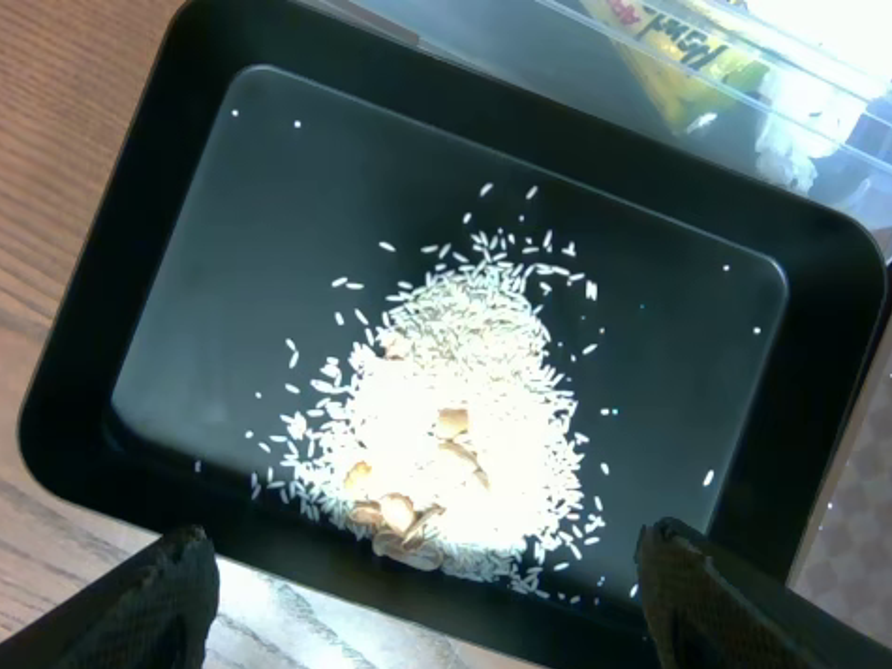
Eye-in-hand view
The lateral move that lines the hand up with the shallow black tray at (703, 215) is 11.3cm to the right.
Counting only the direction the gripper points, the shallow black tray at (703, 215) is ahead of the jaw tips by 16.9cm.
